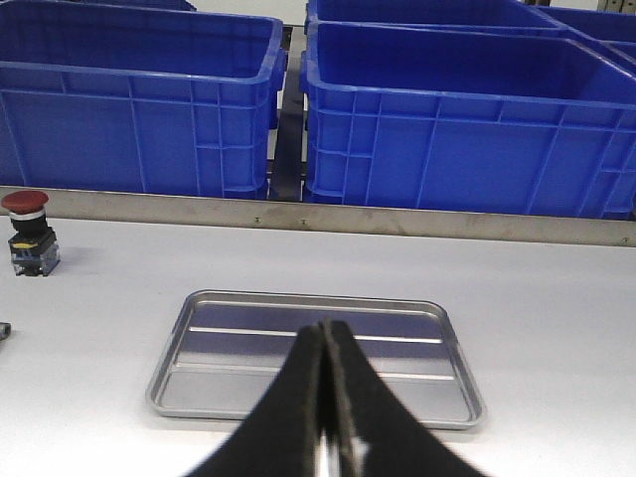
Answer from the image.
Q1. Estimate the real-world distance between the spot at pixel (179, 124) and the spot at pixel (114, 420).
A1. 0.324 m.

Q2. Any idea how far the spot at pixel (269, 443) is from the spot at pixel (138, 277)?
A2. 0.449 m.

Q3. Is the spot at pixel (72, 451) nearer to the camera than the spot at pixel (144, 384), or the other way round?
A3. The spot at pixel (72, 451).

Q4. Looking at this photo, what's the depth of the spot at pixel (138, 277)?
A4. 0.485 m.

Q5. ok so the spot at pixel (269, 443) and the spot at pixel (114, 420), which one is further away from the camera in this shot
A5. The spot at pixel (114, 420).

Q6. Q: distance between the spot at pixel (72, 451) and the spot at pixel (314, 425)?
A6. 0.296 m.

